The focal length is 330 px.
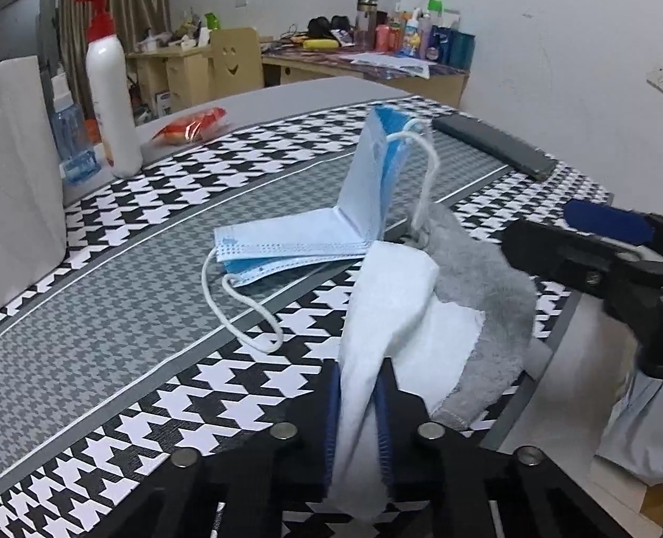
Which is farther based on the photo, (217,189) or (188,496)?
(217,189)

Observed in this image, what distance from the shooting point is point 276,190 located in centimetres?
24.8

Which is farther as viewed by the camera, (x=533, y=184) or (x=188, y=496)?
(x=533, y=184)

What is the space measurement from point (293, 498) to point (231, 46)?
4.065ft

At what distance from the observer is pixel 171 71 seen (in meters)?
1.468

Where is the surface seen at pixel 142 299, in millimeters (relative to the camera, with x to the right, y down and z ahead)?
(-111, 16, 167)

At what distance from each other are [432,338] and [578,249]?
0.235 feet

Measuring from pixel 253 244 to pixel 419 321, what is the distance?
96 millimetres

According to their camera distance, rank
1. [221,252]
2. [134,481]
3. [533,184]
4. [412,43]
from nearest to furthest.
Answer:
[134,481]
[221,252]
[533,184]
[412,43]

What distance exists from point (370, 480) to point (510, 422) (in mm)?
78

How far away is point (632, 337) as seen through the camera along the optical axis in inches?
6.04

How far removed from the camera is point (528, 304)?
129 mm

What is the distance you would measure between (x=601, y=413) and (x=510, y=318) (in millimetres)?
87

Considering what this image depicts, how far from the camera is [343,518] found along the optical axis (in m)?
0.096

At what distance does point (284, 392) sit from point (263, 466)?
7.1cm

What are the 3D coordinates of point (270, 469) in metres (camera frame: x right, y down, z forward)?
(-0.015, 0.045, 0.063)

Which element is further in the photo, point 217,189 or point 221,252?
point 217,189

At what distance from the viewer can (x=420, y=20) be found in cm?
88.9

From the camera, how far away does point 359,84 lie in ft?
1.738

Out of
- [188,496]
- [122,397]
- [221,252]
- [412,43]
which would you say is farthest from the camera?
[412,43]

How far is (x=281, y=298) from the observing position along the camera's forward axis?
17.2 cm

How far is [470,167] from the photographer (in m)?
0.304

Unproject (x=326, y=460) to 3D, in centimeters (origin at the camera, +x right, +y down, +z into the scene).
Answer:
(-0.2, 4.7, 7.1)
